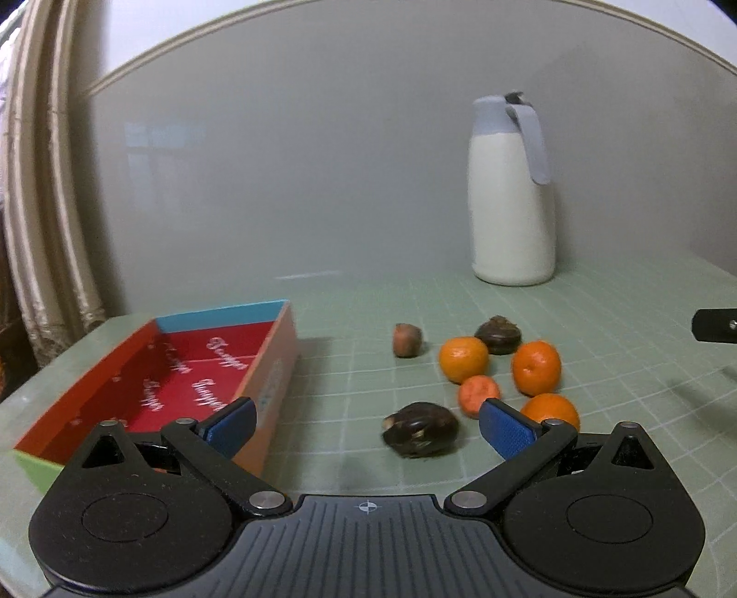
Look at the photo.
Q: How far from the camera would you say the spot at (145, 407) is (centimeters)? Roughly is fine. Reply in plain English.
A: The spot at (145, 407) sits 27cm from the camera.
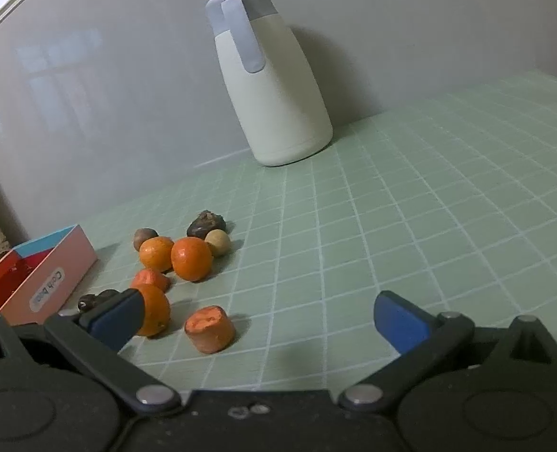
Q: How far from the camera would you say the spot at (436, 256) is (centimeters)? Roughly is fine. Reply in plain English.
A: The spot at (436, 256) sits 22cm from the camera.
